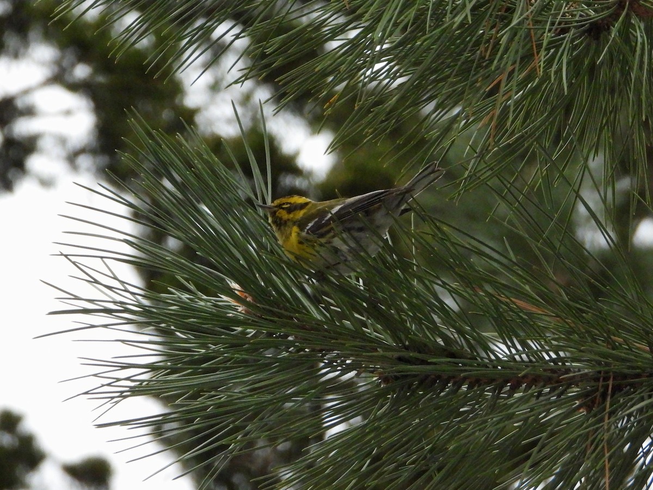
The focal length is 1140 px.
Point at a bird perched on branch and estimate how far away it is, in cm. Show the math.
Position in the image: (342, 222)
Edge pixels: (278, 242), (441, 176)
Apparent size = √((441 - 278)² + (242 - 176)²) = 176 px
Real size ≈ 10.2 cm
Depth = focal length × real size / apparent size = 1140 × 10.2 / 176 = 66.1 cm
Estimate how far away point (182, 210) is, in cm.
50.1
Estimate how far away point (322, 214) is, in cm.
70.6
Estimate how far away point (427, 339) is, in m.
0.498
